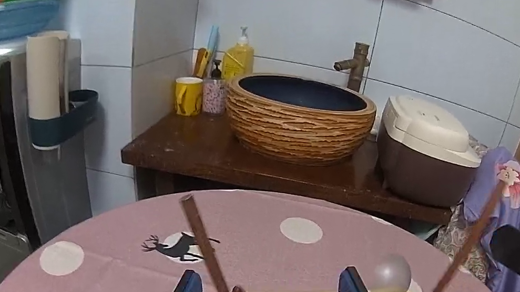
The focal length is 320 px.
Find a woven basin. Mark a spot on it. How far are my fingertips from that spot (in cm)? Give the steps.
Where the fingertips would meet: pixel (269, 276), depth: about 13.1 cm
Woven basin: pixel (288, 118), depth: about 65.0 cm
Ahead = object depth - fingertip depth = 65.0 - 13.1 = 51.9 cm
Right of the fingertips: about 3.8 cm
Down from the fingertips: about -18.7 cm
Total distance = sqrt(ahead^2 + right^2 + down^2) = sqrt(51.9^2 + 3.8^2 + (-18.7)^2) = 55.3 cm
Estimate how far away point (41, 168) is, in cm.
61.2
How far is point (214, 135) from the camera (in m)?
0.827
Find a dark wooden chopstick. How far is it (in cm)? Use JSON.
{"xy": [189, 206], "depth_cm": 16.0}
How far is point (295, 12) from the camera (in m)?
0.912
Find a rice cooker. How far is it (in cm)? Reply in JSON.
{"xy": [428, 161], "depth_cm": 59.1}
